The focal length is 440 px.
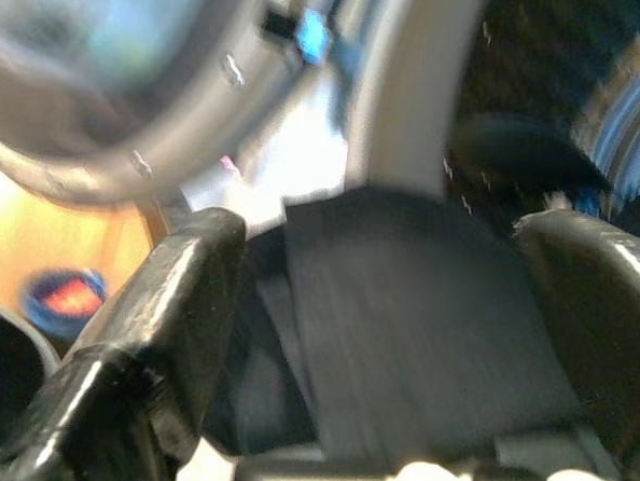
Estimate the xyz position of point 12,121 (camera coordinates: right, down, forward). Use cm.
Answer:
(-20.1, -7.8, 27.8)

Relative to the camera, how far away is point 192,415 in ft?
0.225

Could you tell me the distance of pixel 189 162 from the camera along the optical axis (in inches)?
10.07

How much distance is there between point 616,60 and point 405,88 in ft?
1.562

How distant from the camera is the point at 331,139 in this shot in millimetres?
230

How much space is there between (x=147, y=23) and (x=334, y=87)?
0.336 feet

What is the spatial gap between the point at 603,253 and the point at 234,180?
0.205 metres

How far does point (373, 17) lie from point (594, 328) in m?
0.188

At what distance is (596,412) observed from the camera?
7.8cm

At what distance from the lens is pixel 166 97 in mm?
232

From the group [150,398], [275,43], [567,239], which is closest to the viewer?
[150,398]

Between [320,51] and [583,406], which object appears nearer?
[583,406]

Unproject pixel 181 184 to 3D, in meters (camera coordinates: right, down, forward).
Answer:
(-0.086, -0.035, 0.268)

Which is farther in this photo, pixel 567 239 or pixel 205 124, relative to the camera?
pixel 205 124

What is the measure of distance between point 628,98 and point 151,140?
64.9 cm

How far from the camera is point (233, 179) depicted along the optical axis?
9.81 inches

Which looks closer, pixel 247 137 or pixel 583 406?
pixel 583 406

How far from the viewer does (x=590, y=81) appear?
1.847 feet

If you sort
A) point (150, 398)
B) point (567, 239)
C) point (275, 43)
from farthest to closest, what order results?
point (275, 43), point (567, 239), point (150, 398)

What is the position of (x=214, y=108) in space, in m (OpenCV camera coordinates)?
(-0.057, -0.072, 0.232)

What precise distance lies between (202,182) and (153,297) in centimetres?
21.2

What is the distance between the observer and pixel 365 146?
0.236 metres

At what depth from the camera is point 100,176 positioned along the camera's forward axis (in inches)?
10.30
